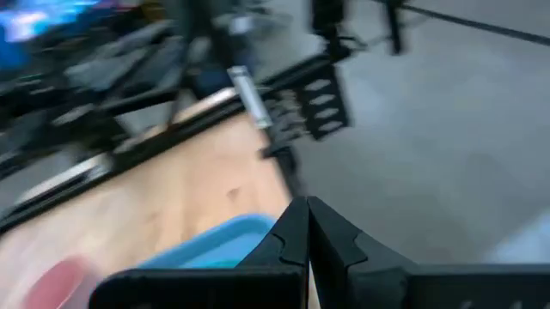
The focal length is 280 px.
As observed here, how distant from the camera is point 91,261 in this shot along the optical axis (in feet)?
1.667

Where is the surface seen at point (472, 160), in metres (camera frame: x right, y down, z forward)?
(0.989, 0.017, 1.400)

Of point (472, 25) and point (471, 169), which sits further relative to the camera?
point (472, 25)

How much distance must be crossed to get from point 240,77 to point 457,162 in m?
1.301

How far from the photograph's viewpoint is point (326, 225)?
80 mm

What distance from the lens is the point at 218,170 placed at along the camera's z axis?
1.884ft

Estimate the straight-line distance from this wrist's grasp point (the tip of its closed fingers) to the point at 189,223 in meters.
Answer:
0.422

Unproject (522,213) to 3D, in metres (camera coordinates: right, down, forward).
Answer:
(1.021, 0.232, 1.146)

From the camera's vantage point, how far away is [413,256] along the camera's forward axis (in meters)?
1.191

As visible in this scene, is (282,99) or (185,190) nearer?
(185,190)

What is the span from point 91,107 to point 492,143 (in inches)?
67.82

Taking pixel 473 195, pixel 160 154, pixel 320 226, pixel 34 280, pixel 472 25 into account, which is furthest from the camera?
pixel 472 25

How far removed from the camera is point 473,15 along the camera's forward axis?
2.398 m

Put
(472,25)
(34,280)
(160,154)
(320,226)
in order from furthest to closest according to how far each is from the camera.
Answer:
(472,25)
(160,154)
(34,280)
(320,226)

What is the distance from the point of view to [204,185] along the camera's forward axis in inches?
21.70

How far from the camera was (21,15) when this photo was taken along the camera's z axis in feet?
3.204

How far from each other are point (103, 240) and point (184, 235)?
0.200 meters

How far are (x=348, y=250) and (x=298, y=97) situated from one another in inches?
26.34

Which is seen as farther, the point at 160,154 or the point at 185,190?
the point at 160,154

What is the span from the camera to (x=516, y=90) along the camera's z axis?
64.30 inches

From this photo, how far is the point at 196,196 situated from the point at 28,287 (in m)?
0.356

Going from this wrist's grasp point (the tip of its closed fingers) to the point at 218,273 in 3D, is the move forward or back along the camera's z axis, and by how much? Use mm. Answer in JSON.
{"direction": "back", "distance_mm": 74}

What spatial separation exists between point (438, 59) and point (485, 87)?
51.5 cm

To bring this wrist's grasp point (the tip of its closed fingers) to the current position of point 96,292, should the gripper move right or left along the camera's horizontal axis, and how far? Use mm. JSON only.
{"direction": "left", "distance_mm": 34}

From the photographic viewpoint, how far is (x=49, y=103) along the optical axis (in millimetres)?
456

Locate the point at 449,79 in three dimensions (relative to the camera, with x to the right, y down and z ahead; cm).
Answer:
(120.6, -55.0, 194.0)

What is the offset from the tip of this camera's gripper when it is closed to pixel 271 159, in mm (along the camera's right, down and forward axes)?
(-20, -16, 425)
